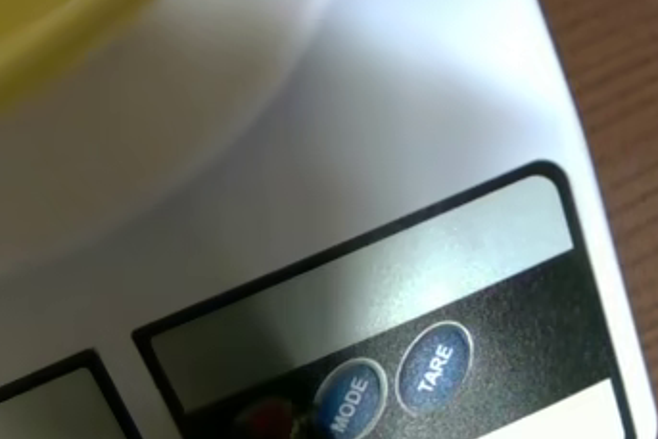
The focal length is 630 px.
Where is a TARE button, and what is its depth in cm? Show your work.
Pixel: (436, 361)
Opposite edges: (411, 413), (456, 323)
Size in the image = sqrt((456 - 411)^2 + (413 - 323)^2) = 101 px
Physical size ≈ 1.6 cm
Depth = focal length * physical size / size in the image = 630 * 1.6 / 101 = 10.0 cm
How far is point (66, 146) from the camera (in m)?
0.084
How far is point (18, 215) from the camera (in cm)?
8.4
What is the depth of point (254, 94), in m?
0.086
